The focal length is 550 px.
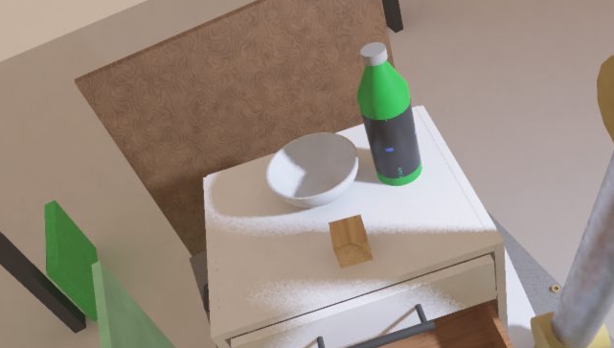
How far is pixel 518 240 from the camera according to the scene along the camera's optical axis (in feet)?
6.954

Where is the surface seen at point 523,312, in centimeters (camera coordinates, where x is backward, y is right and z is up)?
(-98.5, 39.5, -25.1)

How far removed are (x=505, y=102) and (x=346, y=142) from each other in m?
2.178

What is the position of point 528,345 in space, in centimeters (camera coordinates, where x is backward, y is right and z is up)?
(-93.9, 38.5, -29.8)

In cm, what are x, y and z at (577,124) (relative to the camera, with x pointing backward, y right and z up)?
(-247.2, 124.2, 22.9)

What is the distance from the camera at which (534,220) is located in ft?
7.107

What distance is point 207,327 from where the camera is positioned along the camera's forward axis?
7.341ft

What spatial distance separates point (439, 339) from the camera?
773 millimetres

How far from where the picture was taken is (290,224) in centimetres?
75.0

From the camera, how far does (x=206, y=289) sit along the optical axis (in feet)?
4.010

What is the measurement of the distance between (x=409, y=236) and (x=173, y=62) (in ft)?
2.202

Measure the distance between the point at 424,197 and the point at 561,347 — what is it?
31.7 centimetres

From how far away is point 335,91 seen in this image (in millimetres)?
1314

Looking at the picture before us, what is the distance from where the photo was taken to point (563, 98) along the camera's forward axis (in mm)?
2618

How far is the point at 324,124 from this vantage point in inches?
53.45
